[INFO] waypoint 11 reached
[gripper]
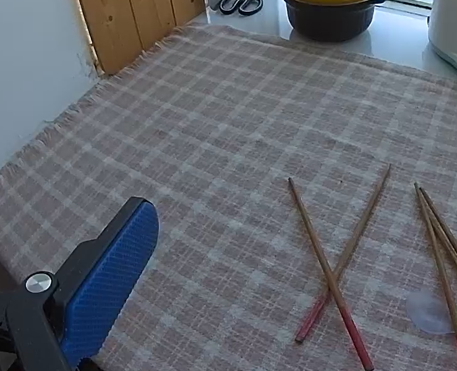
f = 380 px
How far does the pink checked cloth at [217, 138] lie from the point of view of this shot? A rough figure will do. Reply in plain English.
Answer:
Roughly 19 in.
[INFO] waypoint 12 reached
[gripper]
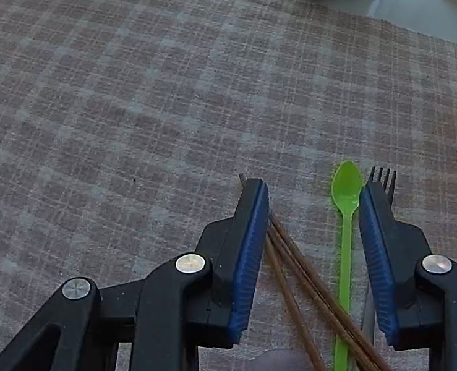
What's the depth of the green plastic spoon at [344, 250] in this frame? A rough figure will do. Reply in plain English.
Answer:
Approximately 10 in.
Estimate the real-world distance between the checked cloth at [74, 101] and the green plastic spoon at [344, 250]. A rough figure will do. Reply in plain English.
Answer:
Approximately 10 in.
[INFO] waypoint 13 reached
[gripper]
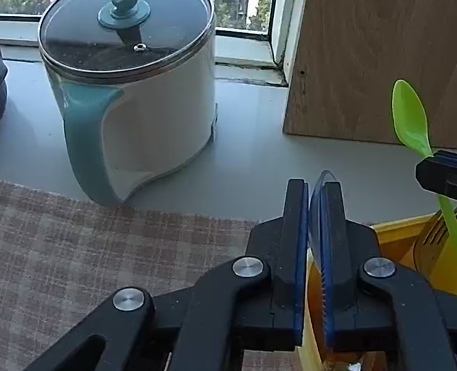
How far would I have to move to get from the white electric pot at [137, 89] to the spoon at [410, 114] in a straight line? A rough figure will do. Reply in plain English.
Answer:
approx 8 in
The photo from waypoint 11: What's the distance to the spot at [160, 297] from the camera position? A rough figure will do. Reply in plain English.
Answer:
14 in, roughly.
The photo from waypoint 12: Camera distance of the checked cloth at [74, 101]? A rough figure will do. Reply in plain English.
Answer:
Roughly 12 in.
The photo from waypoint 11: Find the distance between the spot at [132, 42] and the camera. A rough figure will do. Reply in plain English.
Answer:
Depth: 24 in.
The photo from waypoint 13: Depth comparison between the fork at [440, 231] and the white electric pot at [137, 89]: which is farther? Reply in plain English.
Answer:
The more distant is the white electric pot.
